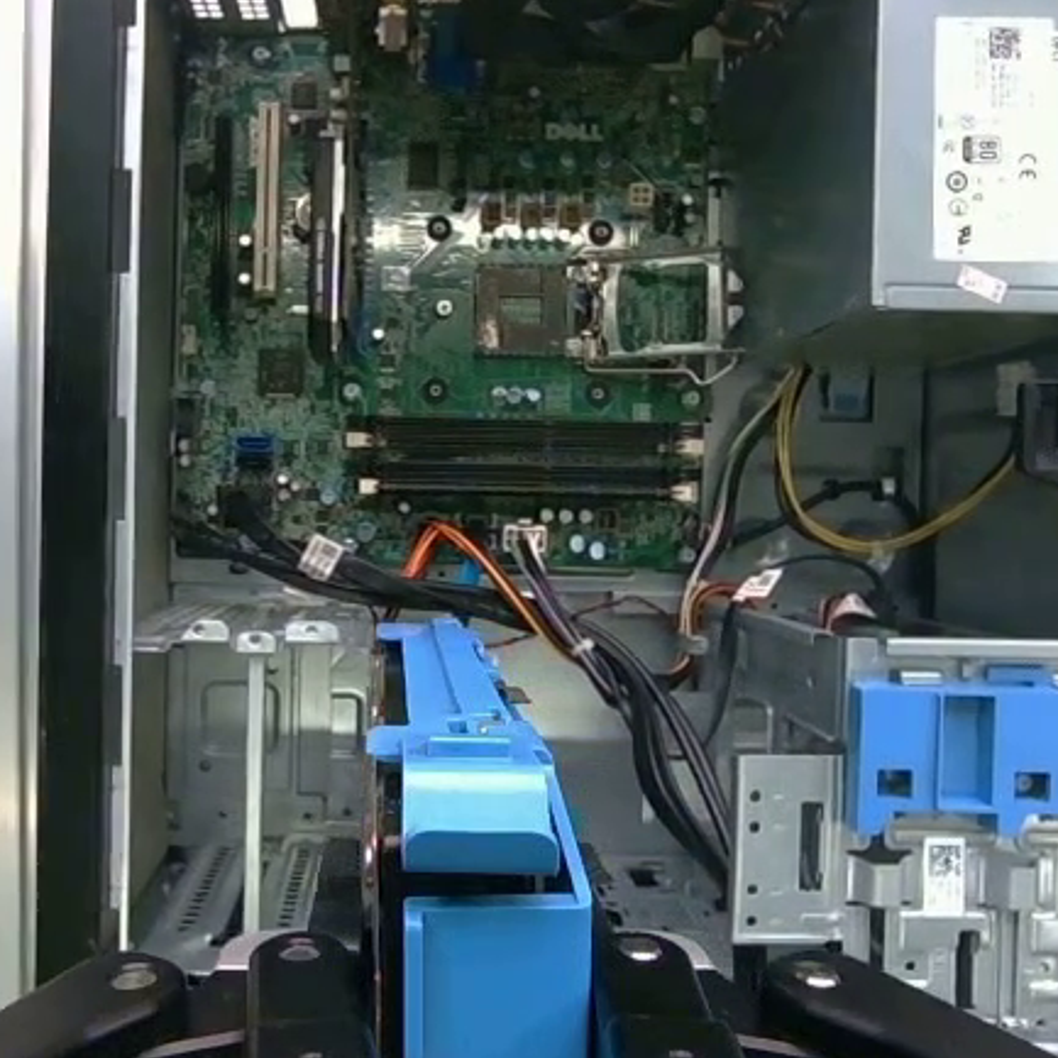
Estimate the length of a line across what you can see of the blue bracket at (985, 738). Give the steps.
Real size: about 4.3 cm
Edges: (985, 675), (985, 817)
Size in the image = 817 - 675 = 142 px
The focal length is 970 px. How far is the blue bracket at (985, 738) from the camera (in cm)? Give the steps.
Depth = focal length * real size / size in the image = 970 * 4.3 / 142 = 29.4 cm
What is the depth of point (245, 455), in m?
0.44
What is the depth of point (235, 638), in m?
0.31
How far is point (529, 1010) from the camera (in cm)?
10.9
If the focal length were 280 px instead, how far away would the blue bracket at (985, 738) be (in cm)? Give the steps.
Depth = focal length * real size / size in the image = 280 * 4.3 / 142 = 8.5 cm
